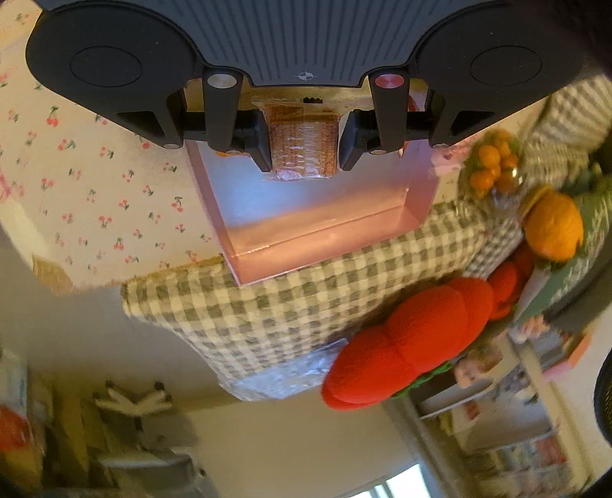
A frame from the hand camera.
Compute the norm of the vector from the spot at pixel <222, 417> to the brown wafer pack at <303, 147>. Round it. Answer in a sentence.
The vector from the spot at pixel <222, 417> to the brown wafer pack at <303, 147> has a length of 2.19 m.

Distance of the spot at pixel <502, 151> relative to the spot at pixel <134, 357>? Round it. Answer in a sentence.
The spot at pixel <134, 357> and the spot at pixel <502, 151> sit about 1.55 m from each other.

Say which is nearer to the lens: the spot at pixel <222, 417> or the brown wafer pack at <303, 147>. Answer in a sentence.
From the camera's viewpoint, the closer of the spot at pixel <222, 417> and the brown wafer pack at <303, 147> is the brown wafer pack at <303, 147>.

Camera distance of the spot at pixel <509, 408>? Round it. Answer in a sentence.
Seen from the camera, the spot at pixel <509, 408> lies at a depth of 1.26 m.

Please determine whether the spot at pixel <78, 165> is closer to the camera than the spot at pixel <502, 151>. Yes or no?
yes

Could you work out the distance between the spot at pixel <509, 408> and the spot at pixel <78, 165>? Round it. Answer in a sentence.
As the crow flies, the spot at pixel <509, 408> to the spot at pixel <78, 165> is 2.24 m.

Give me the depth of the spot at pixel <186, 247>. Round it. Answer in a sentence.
The estimated depth of the spot at pixel <186, 247> from the camera is 0.31 m.

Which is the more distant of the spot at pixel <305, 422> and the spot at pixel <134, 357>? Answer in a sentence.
Between the spot at pixel <305, 422> and the spot at pixel <134, 357>, the object deeper in the scene is the spot at pixel <305, 422>.

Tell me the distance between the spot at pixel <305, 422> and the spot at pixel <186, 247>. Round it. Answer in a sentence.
The spot at pixel <305, 422> and the spot at pixel <186, 247> sit about 2.01 m from each other.

